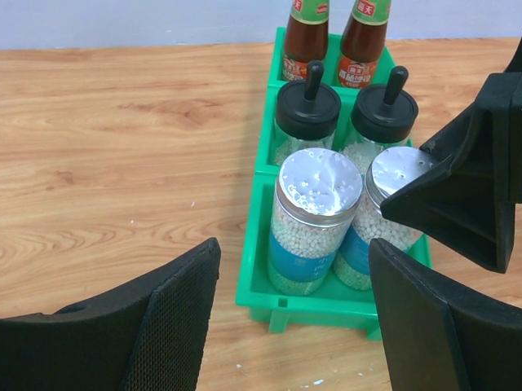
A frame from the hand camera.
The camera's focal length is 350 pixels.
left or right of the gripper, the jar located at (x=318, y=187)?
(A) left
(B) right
(B)
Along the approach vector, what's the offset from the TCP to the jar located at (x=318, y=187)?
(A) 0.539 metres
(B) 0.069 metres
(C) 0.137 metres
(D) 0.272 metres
(B)
